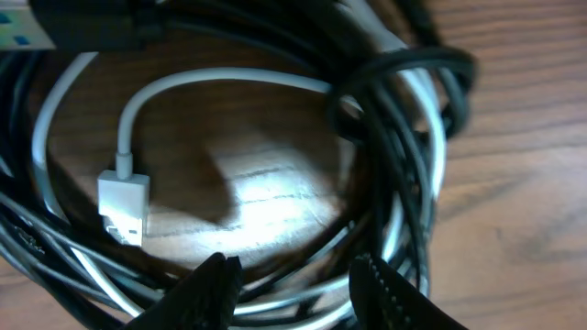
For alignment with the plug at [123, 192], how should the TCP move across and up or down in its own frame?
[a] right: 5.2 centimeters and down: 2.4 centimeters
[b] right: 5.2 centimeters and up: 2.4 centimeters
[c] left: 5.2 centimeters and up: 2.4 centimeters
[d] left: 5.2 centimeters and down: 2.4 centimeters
[c] left: 5.2 centimeters and up: 2.4 centimeters

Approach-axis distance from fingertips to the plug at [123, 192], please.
0.8 centimeters

